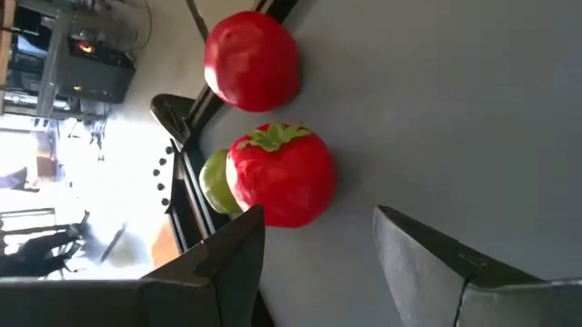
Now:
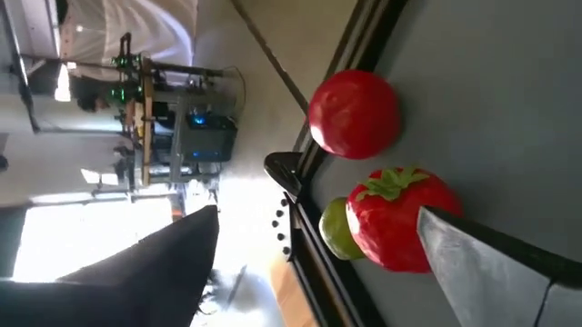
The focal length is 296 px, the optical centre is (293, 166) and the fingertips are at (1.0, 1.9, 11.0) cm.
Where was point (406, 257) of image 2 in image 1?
[278, 211]
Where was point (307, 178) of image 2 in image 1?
[198, 127]
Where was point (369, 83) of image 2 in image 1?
[273, 30]
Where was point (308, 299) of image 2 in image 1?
[181, 249]
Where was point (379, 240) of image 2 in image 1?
[254, 192]
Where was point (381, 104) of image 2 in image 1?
[282, 56]
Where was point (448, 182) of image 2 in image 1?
[328, 144]
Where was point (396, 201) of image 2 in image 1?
[275, 153]
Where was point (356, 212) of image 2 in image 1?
[235, 161]
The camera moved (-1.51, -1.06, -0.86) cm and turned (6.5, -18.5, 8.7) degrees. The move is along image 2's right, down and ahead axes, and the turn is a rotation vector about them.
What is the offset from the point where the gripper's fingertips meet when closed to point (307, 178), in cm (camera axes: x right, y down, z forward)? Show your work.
In image 1: (198, 127)
Lens distortion: small, but there's too little parallax to triangulate reliably
Depth by eye ≈ 33.6 cm
Right of the camera = (x − centre x) × depth / focal length = (307 − 293) × 33.6 / 296 = 1.6 cm
Down from the camera = (y − centre y) × depth / focal length = (178 − 166) × 33.6 / 296 = 1.4 cm
From the fingertips = (right, down, depth) − fingertips = (1.6, 1.4, 33.6) − (1.0, 1.9, 11.0) = (0.6, -0.5, 22.6) cm
Between the fingers? no
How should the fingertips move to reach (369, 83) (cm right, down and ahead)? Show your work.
In image 1: (273, 30)
Lens distortion: small
Without the rotation = (273, 30) rotated by (-6.5, 18.5, -8.7) degrees = (351, 64)
Parallax in y = 64 − 83 = -19 px
Pixels from centre = 64 − 166 = -102 px
Depth = (focal length × move down − pixels from centre × move ahead) / parallax = (296 × (-1.06) − (-102) × (-0.86)) / (-19) = (-313.76 − 87.72) / (-19) = -401.48 / (-19) = 21.1 cm
Right of the camera = (x − centre x) × depth / focal length = (369 − 293) × 21.1 / 296 = 5.4 cm
Down from the camera = (y − centre y) × depth / focal length = (83 − 166) × 21.1 / 296 = -5.9 cm
From the fingertips = (right, down, depth) − fingertips = (5.4, -5.9, 21.1) − (1.0, 1.9, 11.0) = (4.4, -7.8, 10.1) cm
Between the fingers? no
